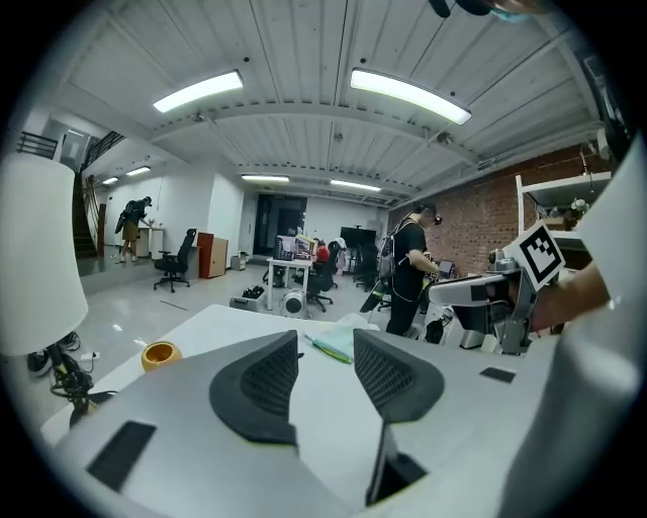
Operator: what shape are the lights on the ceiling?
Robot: they're long, thin rectangles.
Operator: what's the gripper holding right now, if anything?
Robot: nothing, its jaws are open
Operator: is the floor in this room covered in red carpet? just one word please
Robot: no
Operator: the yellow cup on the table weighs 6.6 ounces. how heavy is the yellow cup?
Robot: 6.6 ounces
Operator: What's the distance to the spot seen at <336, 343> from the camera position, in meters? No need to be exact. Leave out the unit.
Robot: 0.4
